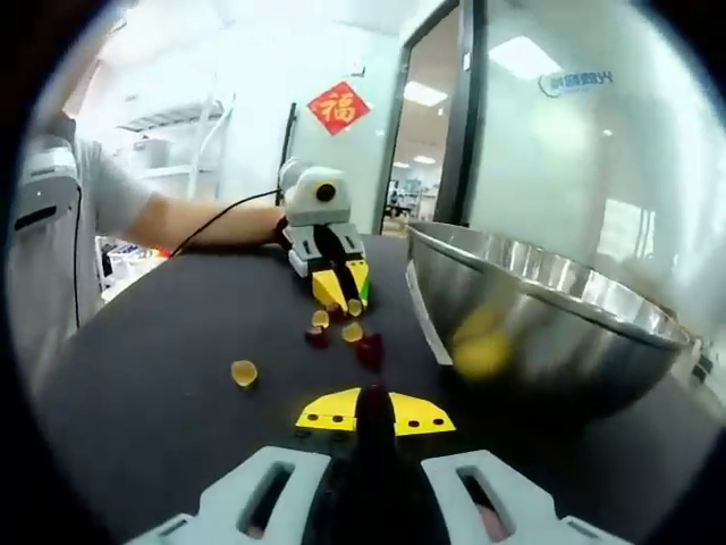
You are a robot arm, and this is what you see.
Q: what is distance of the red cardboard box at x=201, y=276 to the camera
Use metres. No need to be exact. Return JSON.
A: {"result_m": null}
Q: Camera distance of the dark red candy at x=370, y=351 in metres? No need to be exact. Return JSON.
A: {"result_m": 0.15}
